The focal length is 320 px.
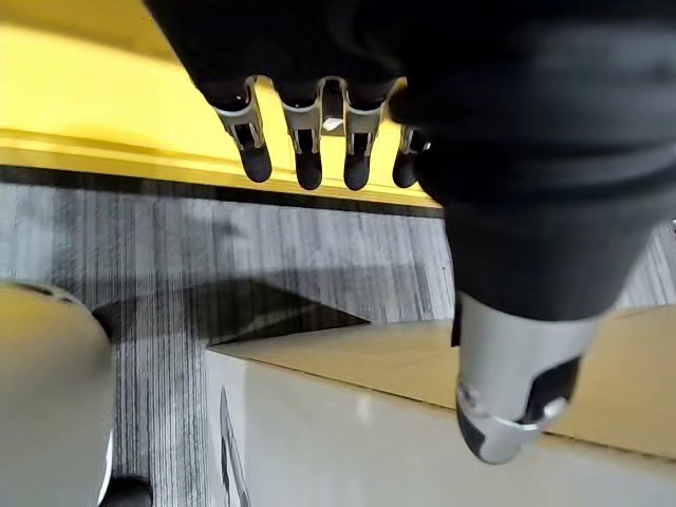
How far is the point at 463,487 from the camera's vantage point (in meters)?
0.092

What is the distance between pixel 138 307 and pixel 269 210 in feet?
0.937

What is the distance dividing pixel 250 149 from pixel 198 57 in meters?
0.077

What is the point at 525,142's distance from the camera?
45mm

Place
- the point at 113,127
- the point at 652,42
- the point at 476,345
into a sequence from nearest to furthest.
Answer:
the point at 652,42 → the point at 476,345 → the point at 113,127

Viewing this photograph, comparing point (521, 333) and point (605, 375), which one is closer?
point (521, 333)

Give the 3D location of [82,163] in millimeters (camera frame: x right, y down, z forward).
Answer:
(-310, -116, 374)

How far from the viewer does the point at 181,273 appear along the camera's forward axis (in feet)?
1.790

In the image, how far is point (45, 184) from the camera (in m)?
0.488

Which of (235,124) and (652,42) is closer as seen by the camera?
(652,42)

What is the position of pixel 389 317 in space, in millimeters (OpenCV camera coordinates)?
(100, 127, 717)

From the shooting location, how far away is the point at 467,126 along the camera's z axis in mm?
49

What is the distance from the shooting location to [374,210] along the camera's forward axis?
0.770m

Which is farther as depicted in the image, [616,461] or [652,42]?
[616,461]

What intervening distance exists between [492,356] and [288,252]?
23.65 inches

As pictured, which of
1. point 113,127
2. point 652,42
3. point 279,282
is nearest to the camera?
point 652,42

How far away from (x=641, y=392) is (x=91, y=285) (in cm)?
62.0

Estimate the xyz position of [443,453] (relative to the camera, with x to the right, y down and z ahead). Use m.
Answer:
(0.030, 0.060, 0.098)

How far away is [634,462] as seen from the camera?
0.061 m

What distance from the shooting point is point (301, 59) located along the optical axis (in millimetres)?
73

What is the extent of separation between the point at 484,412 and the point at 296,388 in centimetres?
14.5

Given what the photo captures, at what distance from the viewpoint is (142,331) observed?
0.504m
